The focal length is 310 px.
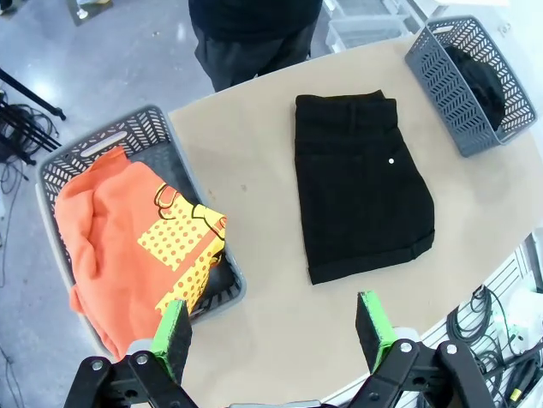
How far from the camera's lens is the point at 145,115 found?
1.382ft

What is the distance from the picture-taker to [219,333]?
19.03 inches

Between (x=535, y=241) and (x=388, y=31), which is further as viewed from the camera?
(x=388, y=31)

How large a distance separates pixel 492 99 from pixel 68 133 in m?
1.77

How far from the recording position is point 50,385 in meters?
1.11

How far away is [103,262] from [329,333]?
385mm

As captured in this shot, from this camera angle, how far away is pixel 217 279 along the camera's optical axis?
1.610 feet

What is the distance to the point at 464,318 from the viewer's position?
68.4cm

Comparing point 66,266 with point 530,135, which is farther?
point 530,135

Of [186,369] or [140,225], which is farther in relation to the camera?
[186,369]

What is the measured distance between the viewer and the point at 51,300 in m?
1.20

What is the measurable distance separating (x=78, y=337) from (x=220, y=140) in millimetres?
1305

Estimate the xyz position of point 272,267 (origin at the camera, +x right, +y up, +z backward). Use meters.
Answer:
(0.002, -0.107, -0.513)

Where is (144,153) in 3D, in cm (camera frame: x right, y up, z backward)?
(-22.5, 8.9, -51.4)

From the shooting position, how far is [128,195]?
385 millimetres

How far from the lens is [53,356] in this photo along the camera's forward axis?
115.0cm

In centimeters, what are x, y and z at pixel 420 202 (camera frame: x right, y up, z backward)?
(27.5, 0.3, -52.9)

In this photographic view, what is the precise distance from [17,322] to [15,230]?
0.49m

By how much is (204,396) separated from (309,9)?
0.85 metres

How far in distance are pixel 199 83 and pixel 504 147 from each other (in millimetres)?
1382

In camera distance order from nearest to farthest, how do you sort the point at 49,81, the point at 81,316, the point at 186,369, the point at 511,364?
the point at 81,316
the point at 186,369
the point at 511,364
the point at 49,81

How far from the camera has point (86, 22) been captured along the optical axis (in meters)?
1.49

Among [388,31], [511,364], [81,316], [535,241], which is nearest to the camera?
[81,316]
